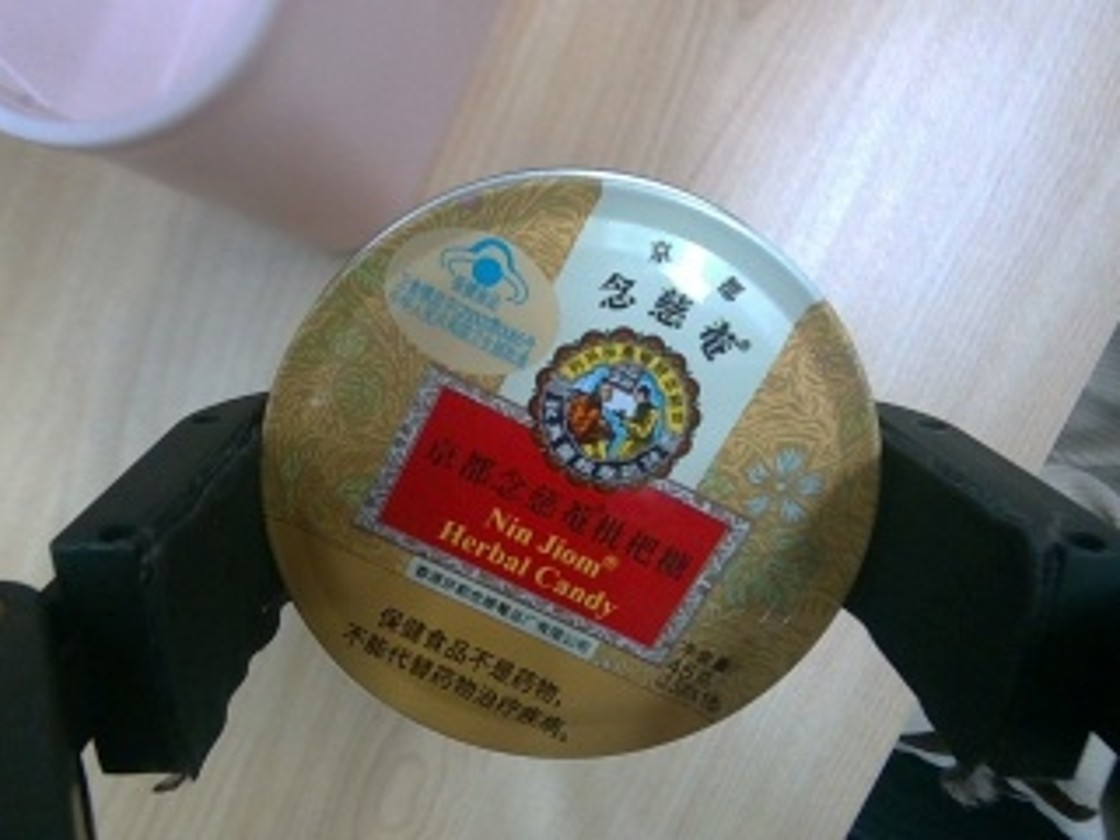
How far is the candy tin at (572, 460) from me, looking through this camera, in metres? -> 0.083 m
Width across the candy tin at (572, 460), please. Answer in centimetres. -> 6.9 cm
